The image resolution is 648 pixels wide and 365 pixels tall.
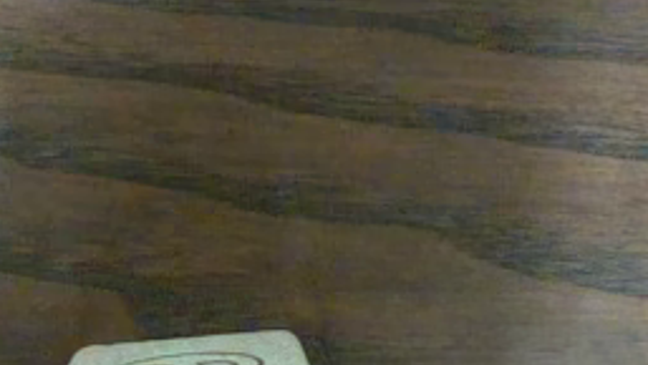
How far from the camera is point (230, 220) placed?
0.348 ft

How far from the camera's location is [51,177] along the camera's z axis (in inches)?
4.01

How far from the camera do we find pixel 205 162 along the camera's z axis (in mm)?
105

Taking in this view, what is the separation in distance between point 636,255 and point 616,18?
0.031 metres

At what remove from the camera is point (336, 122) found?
0.351ft

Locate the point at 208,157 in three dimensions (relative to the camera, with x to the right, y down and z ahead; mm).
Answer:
(-15, -3, 105)

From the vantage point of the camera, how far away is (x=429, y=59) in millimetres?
108

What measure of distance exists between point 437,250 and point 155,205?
0.037 metres

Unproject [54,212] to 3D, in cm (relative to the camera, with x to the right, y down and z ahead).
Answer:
(-3.5, 0.4, 10.2)

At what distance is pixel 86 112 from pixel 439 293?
0.051 metres

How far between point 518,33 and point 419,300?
36 mm

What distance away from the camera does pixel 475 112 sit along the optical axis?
110 mm

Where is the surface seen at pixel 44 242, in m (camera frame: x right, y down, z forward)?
(-0.036, 0.008, 0.102)

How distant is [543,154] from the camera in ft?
0.366

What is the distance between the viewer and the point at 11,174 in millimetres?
101

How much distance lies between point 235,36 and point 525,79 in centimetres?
3.7

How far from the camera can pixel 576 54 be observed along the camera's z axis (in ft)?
0.365
